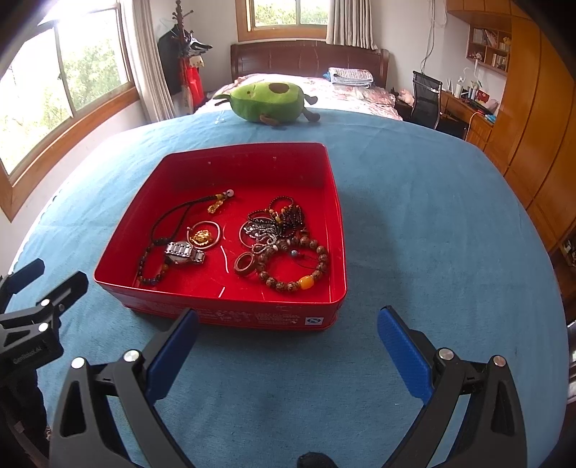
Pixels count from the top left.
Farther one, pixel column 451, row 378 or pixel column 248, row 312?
pixel column 248, row 312

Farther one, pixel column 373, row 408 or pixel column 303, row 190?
pixel column 303, row 190

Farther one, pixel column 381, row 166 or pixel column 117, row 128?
pixel column 117, row 128

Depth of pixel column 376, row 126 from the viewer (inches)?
18.6 inches

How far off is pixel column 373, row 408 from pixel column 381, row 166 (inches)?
14.7 inches

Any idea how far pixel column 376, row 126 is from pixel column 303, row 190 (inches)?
13.3 inches

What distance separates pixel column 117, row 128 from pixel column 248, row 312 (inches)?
75.8 inches

